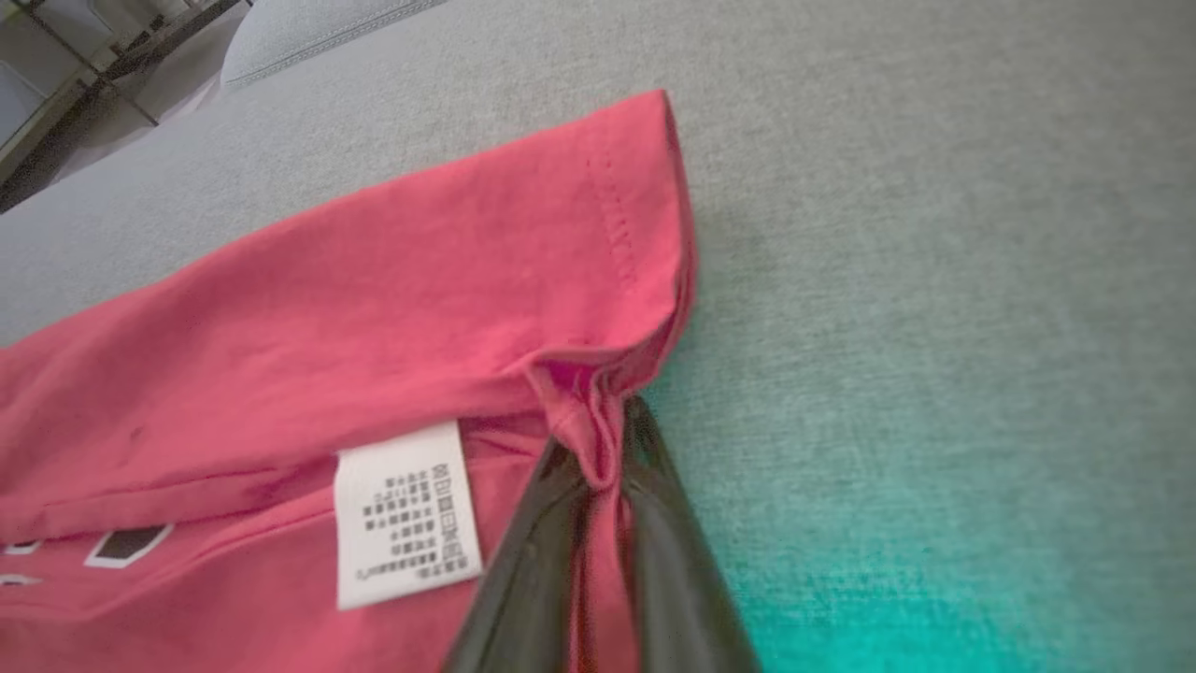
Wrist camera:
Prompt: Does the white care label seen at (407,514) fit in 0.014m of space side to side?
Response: no

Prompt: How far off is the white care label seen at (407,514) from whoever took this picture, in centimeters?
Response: 9.0cm

